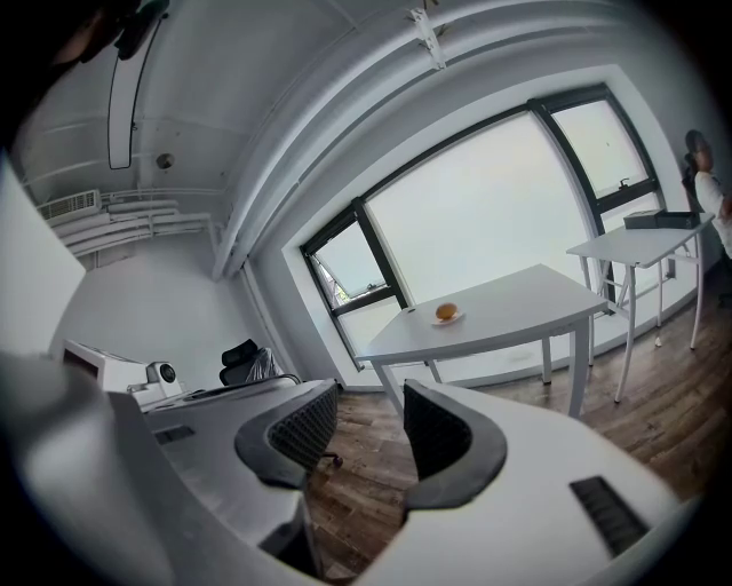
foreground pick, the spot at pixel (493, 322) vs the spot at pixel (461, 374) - the spot at pixel (493, 322)
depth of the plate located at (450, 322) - 0.63 m
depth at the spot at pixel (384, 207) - 1.41 m
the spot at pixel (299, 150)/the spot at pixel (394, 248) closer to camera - the spot at pixel (299, 150)
